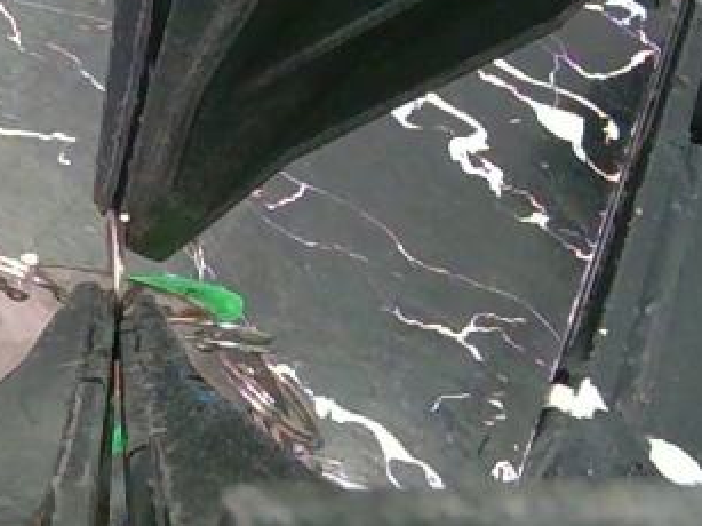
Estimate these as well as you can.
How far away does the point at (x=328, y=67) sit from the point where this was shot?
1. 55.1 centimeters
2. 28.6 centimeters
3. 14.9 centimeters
3
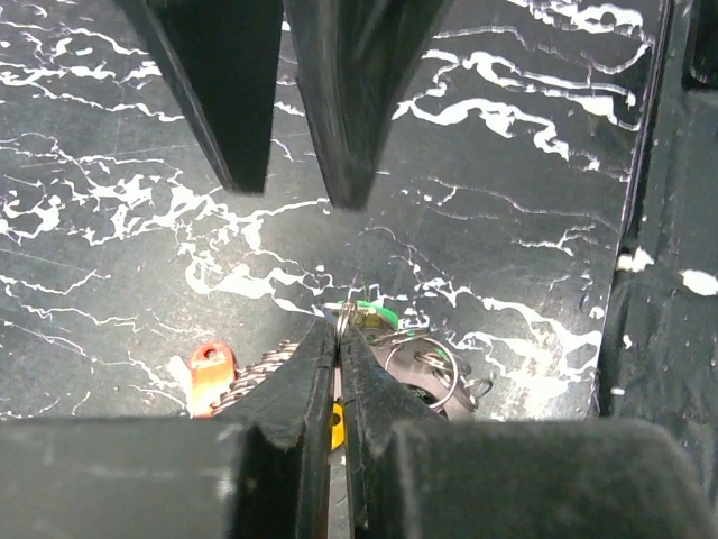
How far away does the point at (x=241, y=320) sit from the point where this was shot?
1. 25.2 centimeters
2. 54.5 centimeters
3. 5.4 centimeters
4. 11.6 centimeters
1
